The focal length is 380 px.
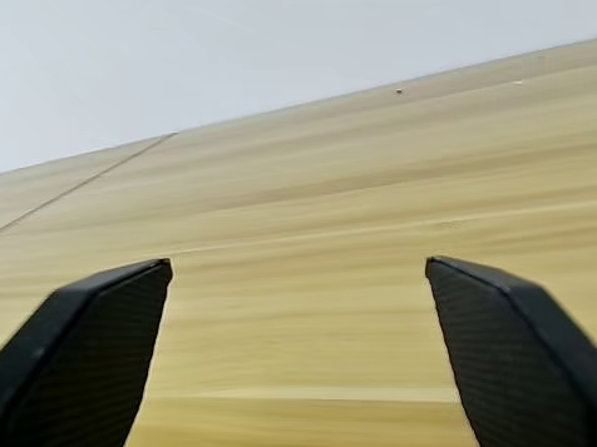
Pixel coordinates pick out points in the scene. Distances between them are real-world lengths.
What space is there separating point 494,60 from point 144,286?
1.935 ft

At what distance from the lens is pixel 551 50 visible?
51.0 centimetres

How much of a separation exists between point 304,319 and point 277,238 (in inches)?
3.51

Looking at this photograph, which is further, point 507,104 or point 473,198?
point 507,104

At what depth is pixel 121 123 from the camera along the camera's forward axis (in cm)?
65.2

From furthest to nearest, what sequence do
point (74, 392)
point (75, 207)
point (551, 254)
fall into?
point (75, 207)
point (551, 254)
point (74, 392)

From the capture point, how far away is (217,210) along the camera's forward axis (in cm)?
33.2

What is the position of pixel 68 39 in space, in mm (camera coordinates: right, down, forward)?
(-356, -285, 579)

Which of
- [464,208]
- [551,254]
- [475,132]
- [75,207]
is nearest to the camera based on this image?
[551,254]

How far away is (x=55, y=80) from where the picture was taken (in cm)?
62.2

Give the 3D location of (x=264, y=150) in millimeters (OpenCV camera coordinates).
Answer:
(-43, -90, 468)

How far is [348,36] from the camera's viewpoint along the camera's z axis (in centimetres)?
53.0

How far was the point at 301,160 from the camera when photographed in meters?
0.396

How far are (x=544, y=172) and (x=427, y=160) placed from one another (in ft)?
0.284

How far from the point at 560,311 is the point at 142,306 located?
8.2cm

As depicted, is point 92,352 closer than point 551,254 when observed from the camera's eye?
Yes

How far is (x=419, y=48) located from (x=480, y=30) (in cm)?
7.9

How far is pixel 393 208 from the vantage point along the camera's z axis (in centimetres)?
26.5

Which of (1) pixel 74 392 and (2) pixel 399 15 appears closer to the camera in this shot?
(1) pixel 74 392

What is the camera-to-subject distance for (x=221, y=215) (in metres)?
0.323

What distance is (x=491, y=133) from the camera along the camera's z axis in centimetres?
33.6

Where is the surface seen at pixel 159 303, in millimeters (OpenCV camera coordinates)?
(-35, 21, 96)

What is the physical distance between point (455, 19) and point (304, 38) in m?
0.202
